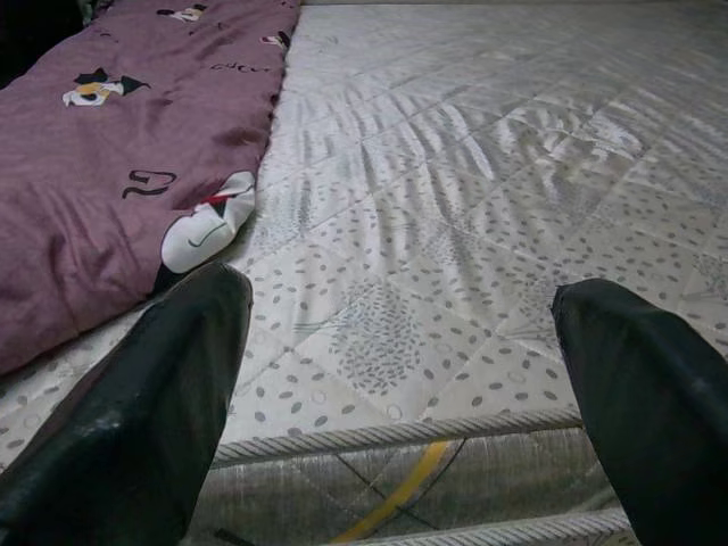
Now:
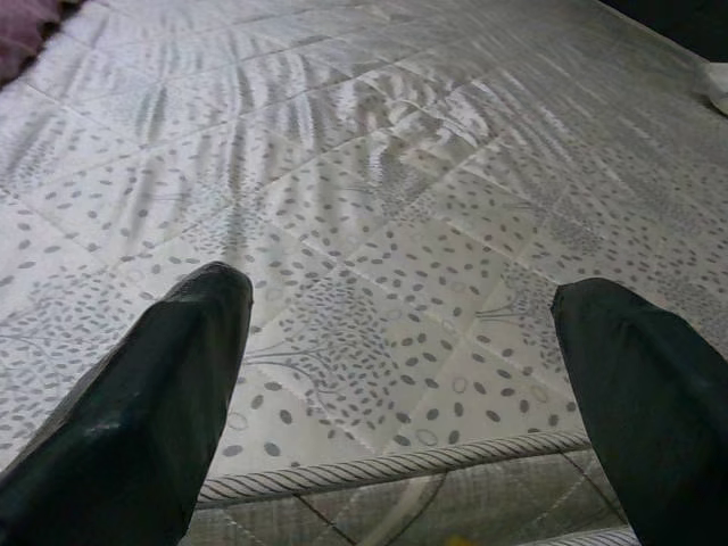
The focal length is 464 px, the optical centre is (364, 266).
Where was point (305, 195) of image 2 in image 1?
[503, 215]
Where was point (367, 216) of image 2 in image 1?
[559, 228]
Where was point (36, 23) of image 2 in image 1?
[266, 114]
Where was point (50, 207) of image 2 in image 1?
[327, 241]
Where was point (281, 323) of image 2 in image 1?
[521, 310]
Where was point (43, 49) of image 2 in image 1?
[271, 132]
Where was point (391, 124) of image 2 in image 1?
[549, 151]
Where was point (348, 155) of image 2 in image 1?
[525, 181]
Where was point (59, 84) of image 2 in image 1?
[293, 155]
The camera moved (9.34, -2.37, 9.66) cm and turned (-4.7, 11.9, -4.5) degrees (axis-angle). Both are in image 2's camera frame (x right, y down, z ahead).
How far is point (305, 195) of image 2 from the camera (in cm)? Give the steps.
In image 1: (503, 215)
Lens distortion: small
With the camera's turn undone = (503, 215) rotated by (4.7, -11.9, 4.5) degrees = (409, 186)
Parallax in x = 409 - 305 = 104 px
Pixels from centre = 409 - 364 = 45 px
Depth = (focal length * move right - pixels from centre * move ahead) / parallax = (464 * 9.34 - 45 * 9.66) / 104 = (4333.76 - 434.7) / 104 = 3899.06 / 104 = 37.5 cm
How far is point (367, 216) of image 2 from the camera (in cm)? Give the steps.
In image 1: (559, 228)
Lens distortion: small
With the camera's turn undone = (559, 228) rotated by (4.7, -11.9, 4.5) degrees = (458, 204)
Parallax in x = 458 - 367 = 91 px
Pixels from centre = 458 - 364 = 94 px
Depth = (focal length * move right - pixels from centre * move ahead) / parallax = (464 * 9.34 - 94 * 9.66) / 91 = (4333.76 - 908.04) / 91 = 3425.72 / 91 = 37.6 cm
